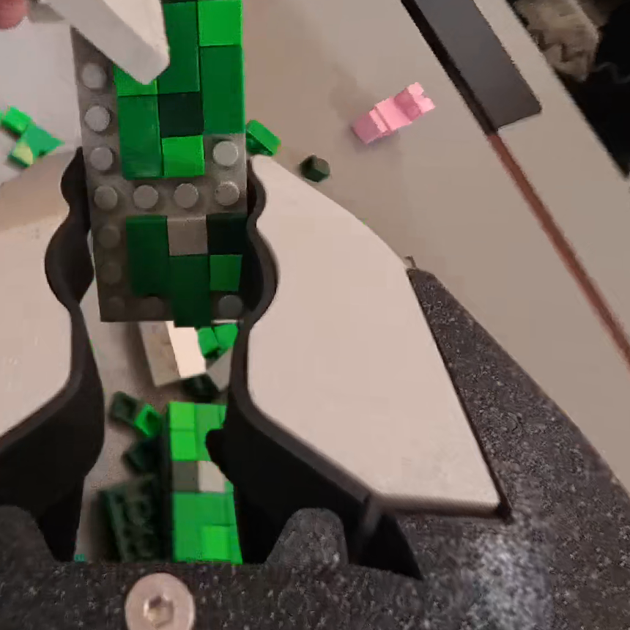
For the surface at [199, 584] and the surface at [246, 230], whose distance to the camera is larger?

The surface at [246, 230].

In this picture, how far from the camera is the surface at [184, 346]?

18.2 centimeters.

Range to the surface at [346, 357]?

8.3 centimeters.

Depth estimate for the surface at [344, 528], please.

7.2 centimeters.

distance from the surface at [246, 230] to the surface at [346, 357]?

4.3 centimeters.

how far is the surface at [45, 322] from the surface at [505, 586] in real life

5.9 centimeters.

